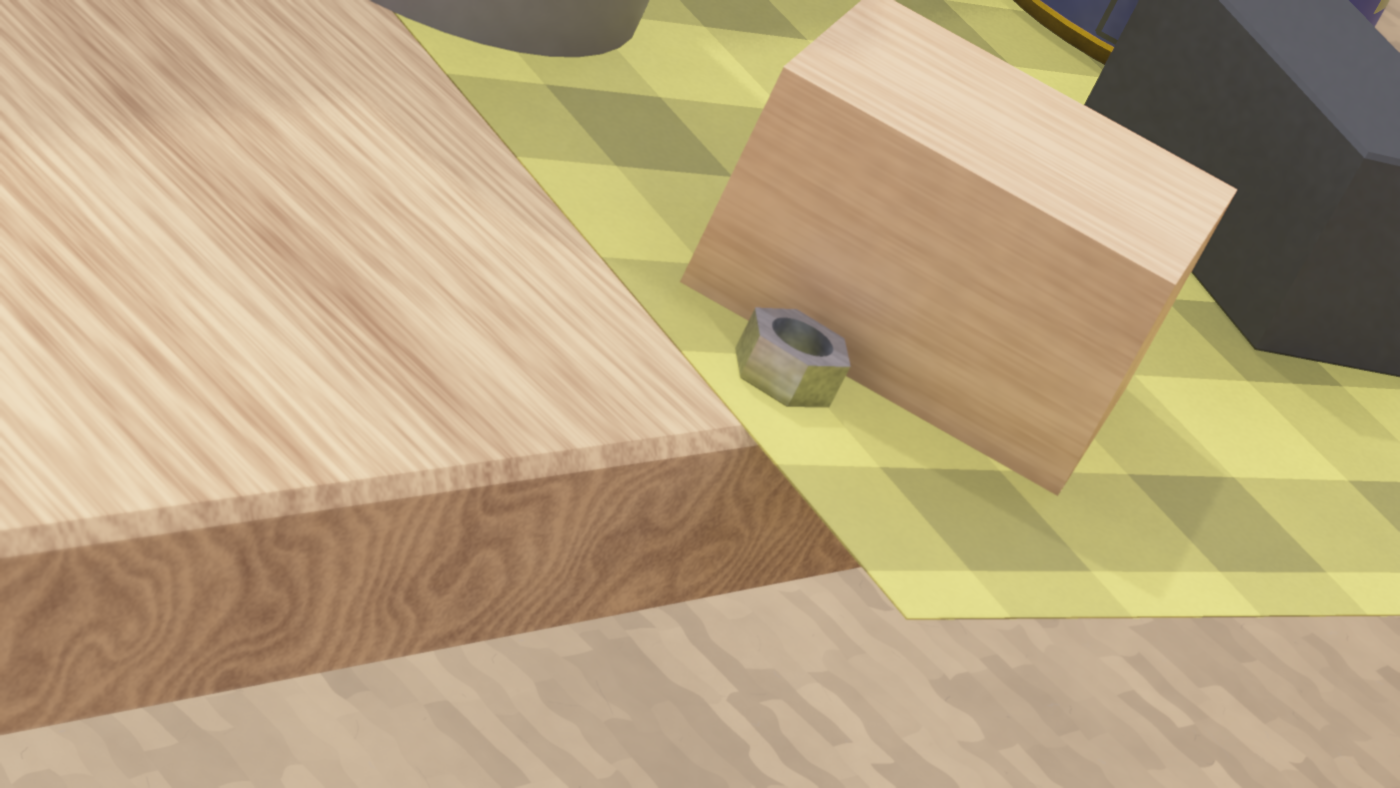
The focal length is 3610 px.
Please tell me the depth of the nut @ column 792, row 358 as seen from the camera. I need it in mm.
I'd estimate 461 mm.
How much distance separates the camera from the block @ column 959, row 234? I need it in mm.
It's roughly 467 mm from the lens.
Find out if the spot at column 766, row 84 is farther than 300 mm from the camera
yes
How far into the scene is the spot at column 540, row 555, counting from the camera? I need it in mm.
It's about 438 mm away.
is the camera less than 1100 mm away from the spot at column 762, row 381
yes
